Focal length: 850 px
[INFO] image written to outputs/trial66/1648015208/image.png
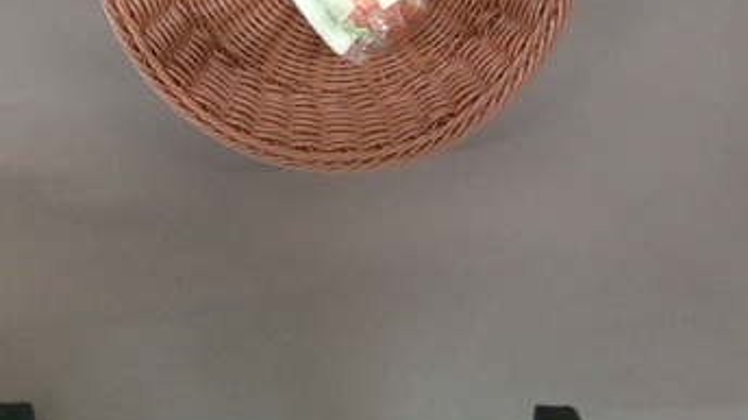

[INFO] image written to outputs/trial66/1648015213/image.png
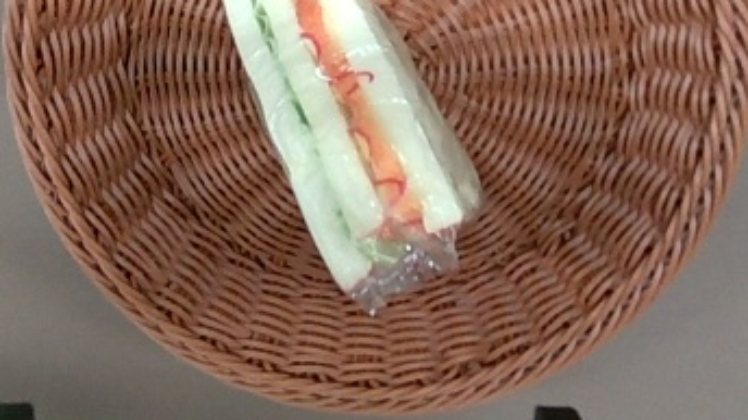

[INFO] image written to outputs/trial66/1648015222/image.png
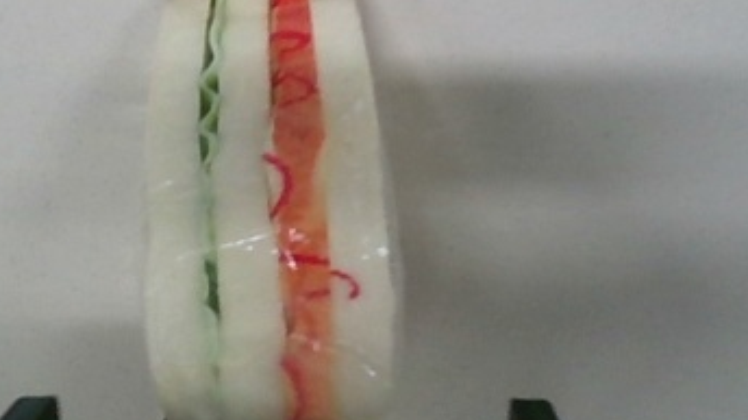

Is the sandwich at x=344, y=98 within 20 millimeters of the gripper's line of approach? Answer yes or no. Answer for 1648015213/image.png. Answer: no
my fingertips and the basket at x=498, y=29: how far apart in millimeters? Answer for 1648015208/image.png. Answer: The distance from the fingertips to the basket at x=498, y=29 is 411 millimeters.
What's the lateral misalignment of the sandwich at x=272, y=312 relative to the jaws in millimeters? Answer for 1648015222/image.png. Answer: The side offset from the fingertips to the sandwich at x=272, y=312 works out to 2 millimeters left.
